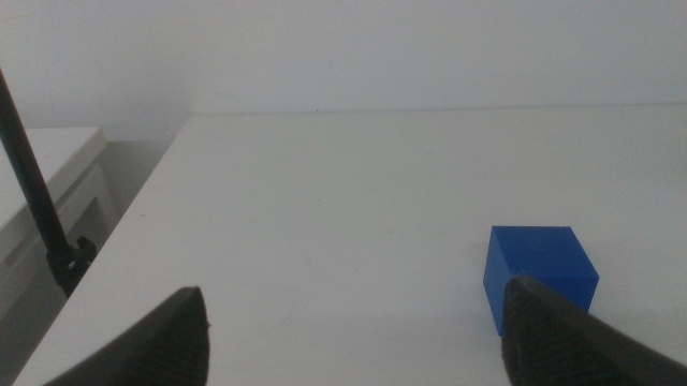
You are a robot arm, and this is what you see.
Would a sideways shift to the camera's right take the gripper toward or away from the blue cube at [535, 251]?
=> toward
To turn away from the blue cube at [535, 251], should the wrist camera pan right or left?
=> left
